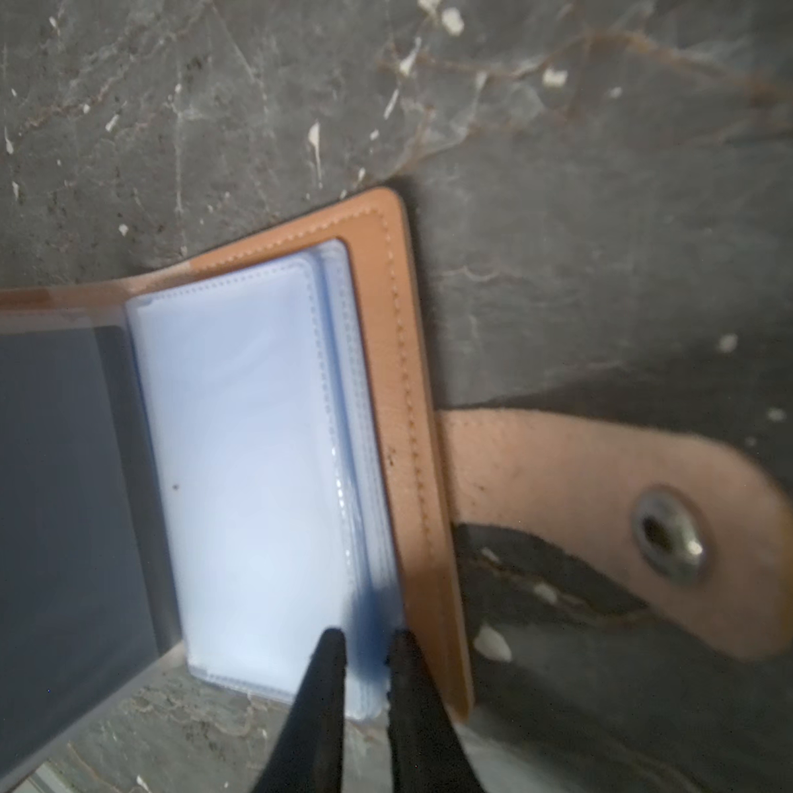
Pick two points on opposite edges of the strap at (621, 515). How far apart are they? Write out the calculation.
Real size ≈ 2.6 cm
Edge pixels: (596, 569), (662, 431)
Size in pixels = sqrt((662 - 596)^2 + (569 - 431)^2) = 153 px
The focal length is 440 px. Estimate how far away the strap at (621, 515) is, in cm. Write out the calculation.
Distance from the camera = focal length * real size / size in pixels = 440 * 2.6 / 153 = 7.5 cm
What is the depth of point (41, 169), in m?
0.14
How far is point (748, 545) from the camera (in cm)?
7.0
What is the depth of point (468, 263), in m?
0.08
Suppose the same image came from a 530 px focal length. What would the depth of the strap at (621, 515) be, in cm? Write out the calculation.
Distance from the camera = focal length * real size / size in pixels = 530 * 2.6 / 153 = 9.0 cm
